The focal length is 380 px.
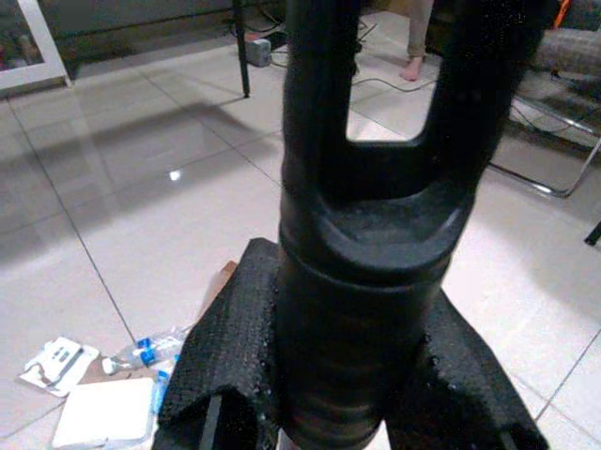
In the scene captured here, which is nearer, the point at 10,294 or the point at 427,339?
the point at 427,339

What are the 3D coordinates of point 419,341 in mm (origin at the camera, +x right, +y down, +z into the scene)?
(19, 20, 62)

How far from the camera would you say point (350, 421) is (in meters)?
0.067

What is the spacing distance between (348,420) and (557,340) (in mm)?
911

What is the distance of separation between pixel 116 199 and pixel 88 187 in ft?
0.369

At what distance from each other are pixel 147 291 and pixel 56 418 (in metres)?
0.281

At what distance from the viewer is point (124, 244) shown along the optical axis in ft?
3.118

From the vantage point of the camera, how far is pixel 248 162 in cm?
121.2

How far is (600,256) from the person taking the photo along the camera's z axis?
95.0 centimetres

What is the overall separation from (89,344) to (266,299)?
0.836 metres

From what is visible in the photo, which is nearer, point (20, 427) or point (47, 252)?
point (20, 427)

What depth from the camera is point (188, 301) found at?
833 millimetres

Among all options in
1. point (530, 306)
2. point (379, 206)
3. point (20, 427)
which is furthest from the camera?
point (530, 306)

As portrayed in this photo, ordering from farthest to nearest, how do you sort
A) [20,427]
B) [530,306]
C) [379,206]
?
[530,306] > [20,427] > [379,206]

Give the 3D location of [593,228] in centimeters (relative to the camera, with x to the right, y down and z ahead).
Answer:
(79.2, 1.9, 102.3)

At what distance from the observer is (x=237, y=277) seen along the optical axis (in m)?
0.072

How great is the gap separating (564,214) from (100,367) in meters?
1.207

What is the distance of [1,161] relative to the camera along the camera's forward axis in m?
1.192

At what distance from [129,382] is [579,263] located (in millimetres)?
1038

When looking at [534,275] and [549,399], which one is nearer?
[549,399]

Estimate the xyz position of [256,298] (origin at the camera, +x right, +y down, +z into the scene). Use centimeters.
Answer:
(-0.8, 1.3, 6.5)

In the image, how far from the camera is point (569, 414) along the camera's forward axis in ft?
2.244

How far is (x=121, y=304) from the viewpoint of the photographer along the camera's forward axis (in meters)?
0.825
